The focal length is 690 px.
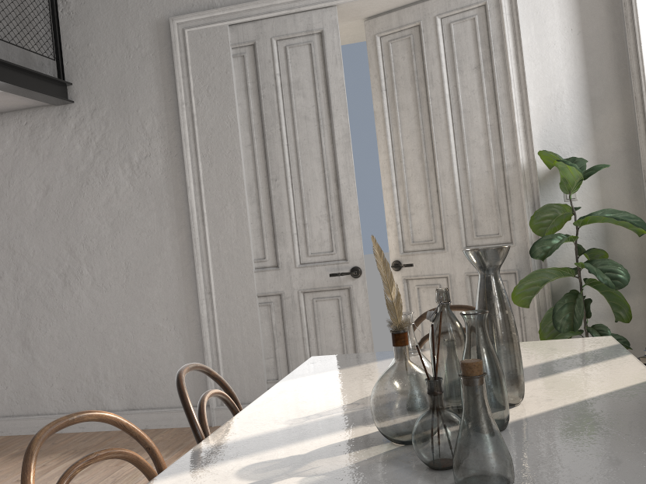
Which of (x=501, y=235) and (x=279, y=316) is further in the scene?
(x=279, y=316)

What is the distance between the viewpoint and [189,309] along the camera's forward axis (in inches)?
196

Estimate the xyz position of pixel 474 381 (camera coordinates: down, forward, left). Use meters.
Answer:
(0.23, 1.16, -0.25)

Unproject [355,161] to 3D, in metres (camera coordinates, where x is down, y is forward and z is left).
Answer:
(-5.36, 46.01, -2.18)

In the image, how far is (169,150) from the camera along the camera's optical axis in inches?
196

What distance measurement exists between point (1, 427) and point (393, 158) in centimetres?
361

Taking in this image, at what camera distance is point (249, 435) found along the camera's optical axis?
165 cm

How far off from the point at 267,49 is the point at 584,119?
2.18m

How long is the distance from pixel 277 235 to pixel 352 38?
1833 mm

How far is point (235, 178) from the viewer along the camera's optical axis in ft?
16.0

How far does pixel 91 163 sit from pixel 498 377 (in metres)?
4.30

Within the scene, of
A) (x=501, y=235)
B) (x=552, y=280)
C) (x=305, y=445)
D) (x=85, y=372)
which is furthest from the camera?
(x=85, y=372)

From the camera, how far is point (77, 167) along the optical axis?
515 centimetres

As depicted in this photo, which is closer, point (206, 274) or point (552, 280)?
point (552, 280)

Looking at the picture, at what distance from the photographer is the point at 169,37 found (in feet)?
16.2

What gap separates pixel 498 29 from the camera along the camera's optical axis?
4.45 meters

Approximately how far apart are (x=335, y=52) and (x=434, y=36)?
691 mm

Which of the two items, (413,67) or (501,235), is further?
(413,67)

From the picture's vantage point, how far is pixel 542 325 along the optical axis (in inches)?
167

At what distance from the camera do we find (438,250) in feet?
15.8

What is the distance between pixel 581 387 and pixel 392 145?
134 inches

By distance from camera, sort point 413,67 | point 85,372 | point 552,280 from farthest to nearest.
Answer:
point 85,372, point 413,67, point 552,280

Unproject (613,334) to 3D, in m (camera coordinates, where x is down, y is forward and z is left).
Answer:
(0.54, 4.02, -1.69)
